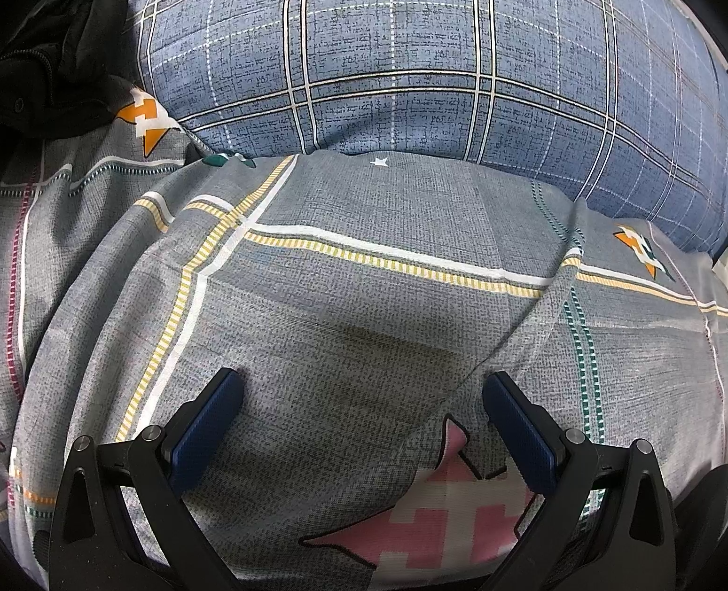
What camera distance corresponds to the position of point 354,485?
0.266ft

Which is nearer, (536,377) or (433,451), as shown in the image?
(433,451)

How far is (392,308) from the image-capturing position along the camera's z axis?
0.13 meters

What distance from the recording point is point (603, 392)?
0.344 feet

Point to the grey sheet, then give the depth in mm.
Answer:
(368, 294), 135 mm

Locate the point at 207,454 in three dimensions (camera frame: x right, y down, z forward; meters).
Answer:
(-0.051, 0.051, 0.073)

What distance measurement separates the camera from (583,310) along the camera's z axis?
0.13 metres

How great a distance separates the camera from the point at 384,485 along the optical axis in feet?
0.26

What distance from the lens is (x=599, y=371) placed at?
4.38 inches

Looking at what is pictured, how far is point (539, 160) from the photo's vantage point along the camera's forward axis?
228mm

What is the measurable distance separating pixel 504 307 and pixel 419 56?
0.20m

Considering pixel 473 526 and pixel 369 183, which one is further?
pixel 369 183

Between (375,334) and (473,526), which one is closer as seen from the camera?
(473,526)

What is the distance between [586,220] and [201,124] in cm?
37.0

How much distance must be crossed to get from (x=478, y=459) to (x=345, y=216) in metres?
0.15

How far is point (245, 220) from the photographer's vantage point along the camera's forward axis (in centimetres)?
16.6

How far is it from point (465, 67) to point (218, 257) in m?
0.24

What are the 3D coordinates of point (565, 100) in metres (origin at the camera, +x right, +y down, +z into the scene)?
(0.193, -0.187, 0.176)
